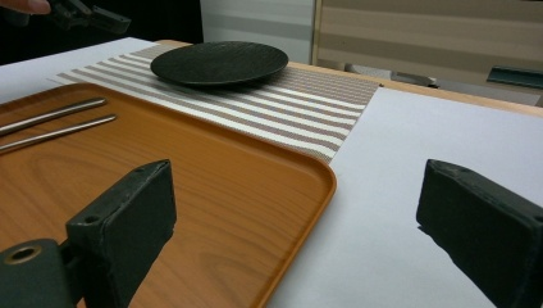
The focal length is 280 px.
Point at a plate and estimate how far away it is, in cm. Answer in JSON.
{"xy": [222, 63], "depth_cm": 45.5}
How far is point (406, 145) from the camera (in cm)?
27.6
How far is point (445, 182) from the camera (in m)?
0.086
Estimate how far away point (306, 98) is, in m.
0.366
